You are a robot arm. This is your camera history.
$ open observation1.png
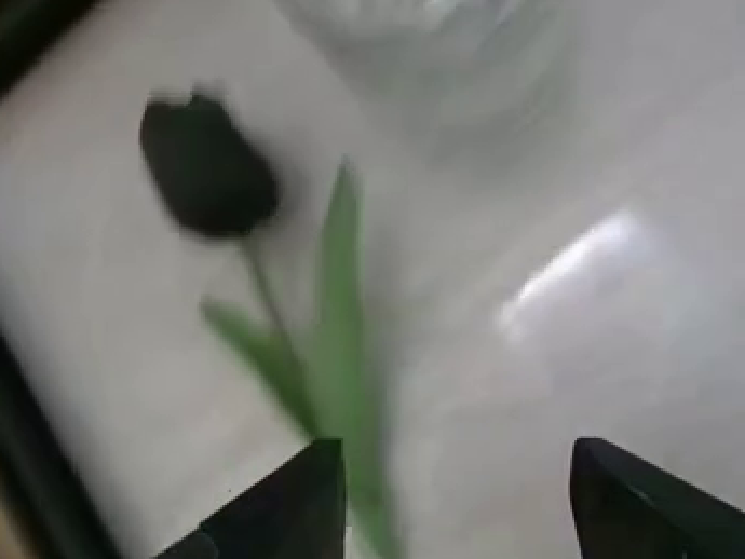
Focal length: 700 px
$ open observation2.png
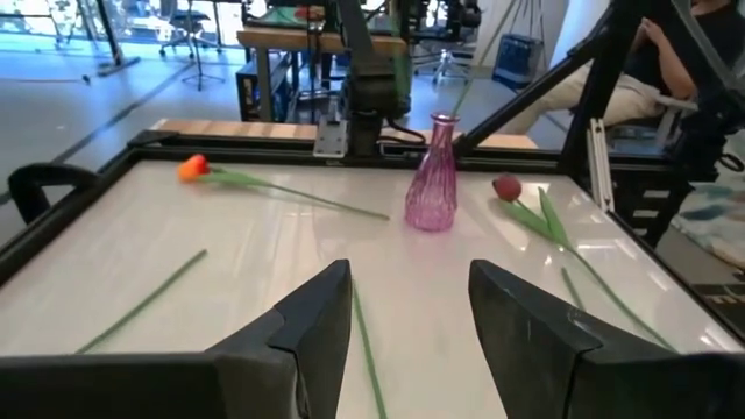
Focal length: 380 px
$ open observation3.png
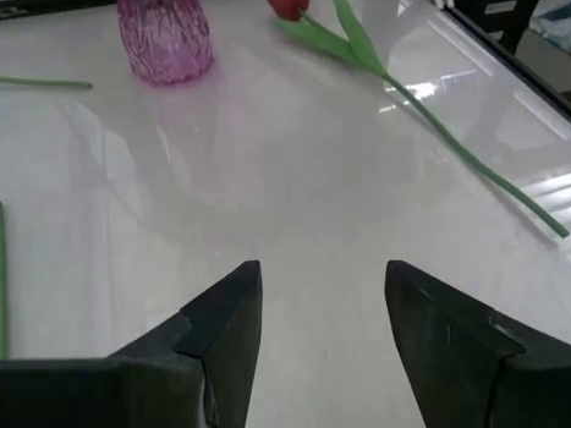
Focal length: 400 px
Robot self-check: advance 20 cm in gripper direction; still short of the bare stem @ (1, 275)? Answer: no
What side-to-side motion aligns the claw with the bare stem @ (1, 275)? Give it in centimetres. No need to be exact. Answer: 16 cm left
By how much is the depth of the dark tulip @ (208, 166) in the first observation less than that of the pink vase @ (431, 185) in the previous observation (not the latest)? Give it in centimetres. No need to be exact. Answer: 28 cm
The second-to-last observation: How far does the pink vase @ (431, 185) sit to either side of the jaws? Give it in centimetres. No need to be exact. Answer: 6 cm right
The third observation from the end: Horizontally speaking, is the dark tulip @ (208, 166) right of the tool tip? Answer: no
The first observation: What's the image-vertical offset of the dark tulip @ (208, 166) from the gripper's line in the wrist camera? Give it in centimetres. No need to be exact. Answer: 4 cm up
